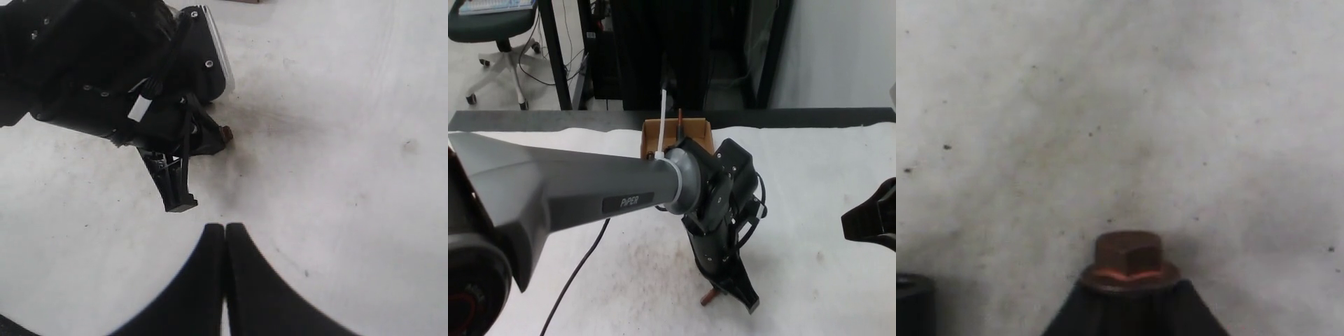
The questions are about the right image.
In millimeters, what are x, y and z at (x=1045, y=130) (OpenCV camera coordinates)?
(-16, -8, 116)

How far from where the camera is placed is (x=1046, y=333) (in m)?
0.091

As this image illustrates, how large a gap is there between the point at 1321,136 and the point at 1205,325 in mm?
52

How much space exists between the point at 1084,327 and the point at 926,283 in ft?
0.124

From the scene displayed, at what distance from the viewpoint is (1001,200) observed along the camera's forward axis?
0.380 ft

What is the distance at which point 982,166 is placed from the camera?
115 mm

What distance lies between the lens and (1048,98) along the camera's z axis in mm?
115

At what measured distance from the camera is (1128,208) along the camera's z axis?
11.8 cm

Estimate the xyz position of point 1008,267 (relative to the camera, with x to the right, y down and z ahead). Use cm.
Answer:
(-2.4, 2.1, 11.7)

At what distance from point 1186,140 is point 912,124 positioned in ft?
0.189

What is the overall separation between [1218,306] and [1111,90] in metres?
0.053

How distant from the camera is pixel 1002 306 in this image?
0.384ft

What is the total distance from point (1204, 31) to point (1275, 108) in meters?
0.023

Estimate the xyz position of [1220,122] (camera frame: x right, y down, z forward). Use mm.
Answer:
(22, -10, 119)

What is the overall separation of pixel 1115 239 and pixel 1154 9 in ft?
0.162

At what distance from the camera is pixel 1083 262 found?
11.8 cm

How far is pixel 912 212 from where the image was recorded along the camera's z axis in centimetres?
11.5

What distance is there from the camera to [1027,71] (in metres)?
0.115
